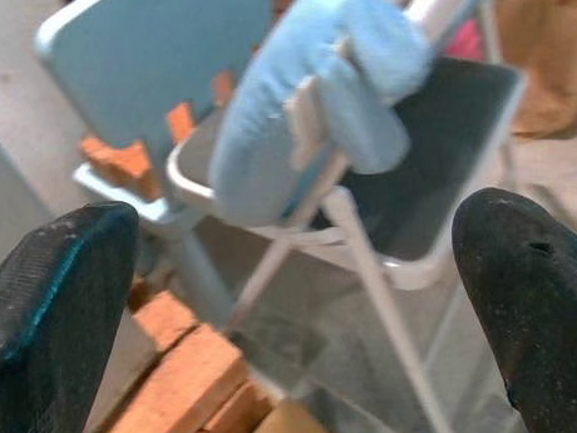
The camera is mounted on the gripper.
[request] Quick one: the spot at column 489, row 143 or the spot at column 326, row 412, which is farther out from the camera? Format: JSON
[reply] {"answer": "spot at column 326, row 412"}
[request] Quick one: the spot at column 232, row 310 or the spot at column 105, row 352, which is farther out from the camera? Format: JSON
[reply] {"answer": "spot at column 232, row 310"}
[request] Quick one: the spot at column 188, row 408 or the spot at column 542, row 334, which is farther out from the camera? Format: JSON
[reply] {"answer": "spot at column 188, row 408"}
[request] The spot at column 467, row 382 is less than 500 millimeters from camera, true? Format: JSON
[reply] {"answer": false}
[request] What's the straight distance from the spot at column 105, row 352 over to the spot at column 489, row 143, in mm? Format: JSON
[reply] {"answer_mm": 622}
